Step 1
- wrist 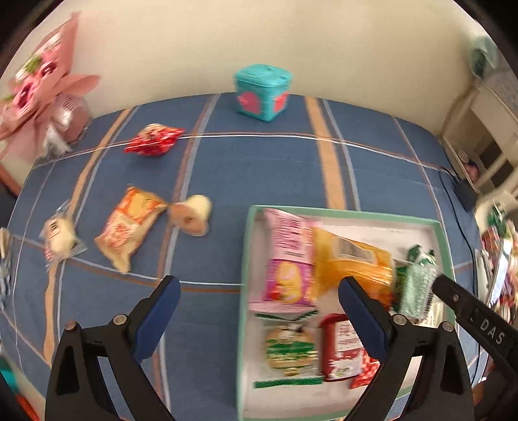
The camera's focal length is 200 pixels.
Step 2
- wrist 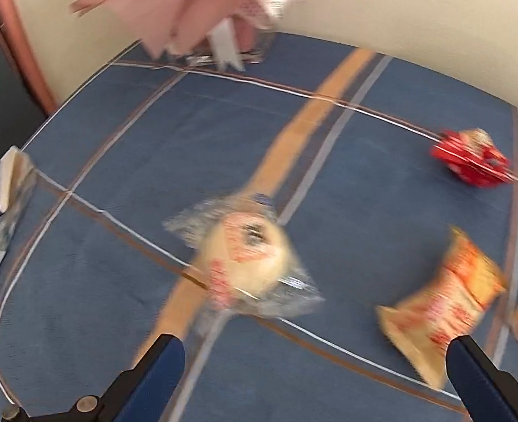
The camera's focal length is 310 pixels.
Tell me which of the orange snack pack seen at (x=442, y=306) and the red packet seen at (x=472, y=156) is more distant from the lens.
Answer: The red packet
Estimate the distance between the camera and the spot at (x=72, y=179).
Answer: 31.4 cm
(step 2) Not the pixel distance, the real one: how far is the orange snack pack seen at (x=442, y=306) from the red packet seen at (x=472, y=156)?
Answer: 13.8 cm
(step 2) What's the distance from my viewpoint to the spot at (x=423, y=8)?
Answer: 32.2 cm
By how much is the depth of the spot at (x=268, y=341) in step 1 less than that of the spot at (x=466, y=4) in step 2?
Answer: 12.4 cm
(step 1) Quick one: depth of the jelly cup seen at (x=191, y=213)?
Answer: 20.0 cm
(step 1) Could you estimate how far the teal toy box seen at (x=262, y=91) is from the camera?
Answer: 25.9 cm
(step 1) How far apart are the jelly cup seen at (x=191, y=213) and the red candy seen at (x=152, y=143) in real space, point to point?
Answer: 13.9 cm
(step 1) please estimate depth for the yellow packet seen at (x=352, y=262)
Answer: 16.0 cm
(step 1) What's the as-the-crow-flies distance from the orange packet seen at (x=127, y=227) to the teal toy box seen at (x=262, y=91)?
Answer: 26.7 cm
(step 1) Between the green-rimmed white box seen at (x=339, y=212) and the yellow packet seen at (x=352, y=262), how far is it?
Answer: 6.9 cm
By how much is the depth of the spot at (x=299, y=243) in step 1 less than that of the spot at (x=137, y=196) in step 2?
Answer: 9.6 cm
